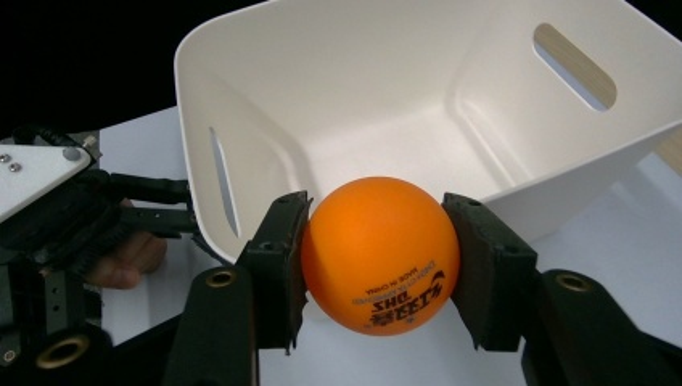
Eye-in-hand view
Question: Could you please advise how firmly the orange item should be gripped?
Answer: Gently, to avoid denting it

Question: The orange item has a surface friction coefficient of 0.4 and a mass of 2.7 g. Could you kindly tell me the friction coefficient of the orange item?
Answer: 0.4

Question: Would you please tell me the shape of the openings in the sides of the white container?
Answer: Long slots with rounded ends

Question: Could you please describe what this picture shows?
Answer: A black gripper holds an orange ping-pong ball with dark printing in front of an empty white bin on a white surface, with part of a hand and some black and white equipment at the left.

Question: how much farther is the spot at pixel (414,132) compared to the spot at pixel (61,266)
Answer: 0.144 m

